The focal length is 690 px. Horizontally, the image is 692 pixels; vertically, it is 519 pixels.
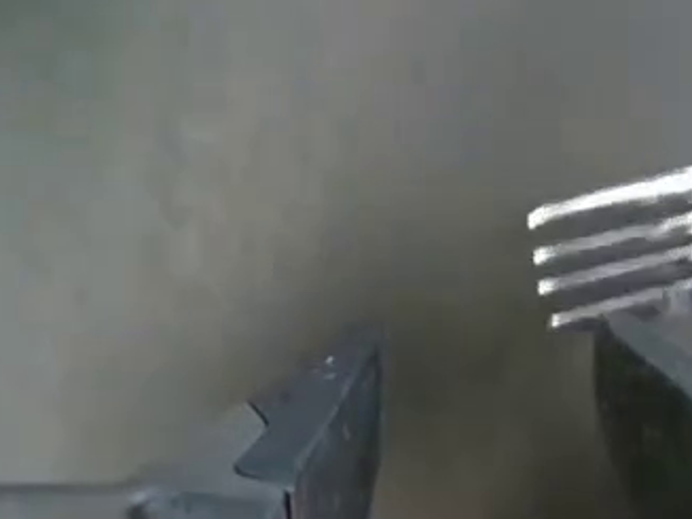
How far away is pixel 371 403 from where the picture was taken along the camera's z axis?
0.295 ft

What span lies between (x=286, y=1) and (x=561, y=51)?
55mm

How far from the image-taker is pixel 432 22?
0.132 m

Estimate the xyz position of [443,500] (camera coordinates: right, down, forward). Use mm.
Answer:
(19, 45, 128)

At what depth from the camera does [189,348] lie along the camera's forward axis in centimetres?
13.3

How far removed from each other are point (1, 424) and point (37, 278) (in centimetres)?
2.7

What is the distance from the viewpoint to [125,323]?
134 mm

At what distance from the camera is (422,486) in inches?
5.06

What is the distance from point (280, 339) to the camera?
132mm

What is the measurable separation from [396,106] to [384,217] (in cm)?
2.2

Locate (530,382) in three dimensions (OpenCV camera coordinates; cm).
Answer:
(3.5, 2.3, 12.9)

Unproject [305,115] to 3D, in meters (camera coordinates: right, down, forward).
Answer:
(-0.007, -0.028, 0.133)

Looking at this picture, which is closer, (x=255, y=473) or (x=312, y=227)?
(x=255, y=473)

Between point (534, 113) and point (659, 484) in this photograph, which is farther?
point (534, 113)

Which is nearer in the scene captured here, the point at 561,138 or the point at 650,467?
the point at 650,467

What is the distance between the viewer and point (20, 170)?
137 millimetres

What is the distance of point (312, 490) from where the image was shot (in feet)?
0.214

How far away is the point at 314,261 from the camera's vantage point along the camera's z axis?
0.132 meters

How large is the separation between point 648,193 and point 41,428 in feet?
0.406

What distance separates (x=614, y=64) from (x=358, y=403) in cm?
9.0
